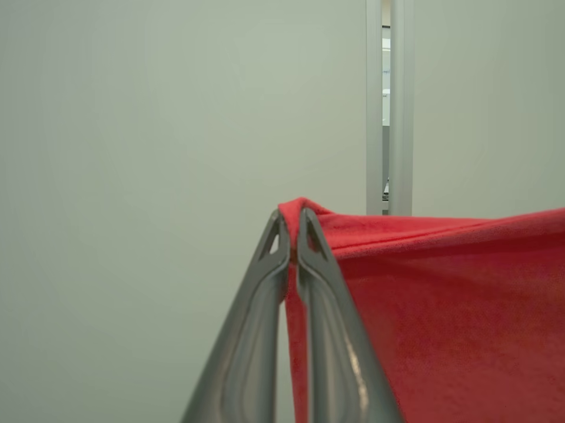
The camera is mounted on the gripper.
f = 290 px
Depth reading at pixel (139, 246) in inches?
approximately 18.1 inches
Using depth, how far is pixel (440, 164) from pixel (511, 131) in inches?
approximately 5.6 inches
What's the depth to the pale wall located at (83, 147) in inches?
approximately 17.1 inches
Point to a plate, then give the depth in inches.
This photo doesn't show any plate.
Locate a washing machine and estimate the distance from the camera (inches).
The camera can't see the washing machine from here.
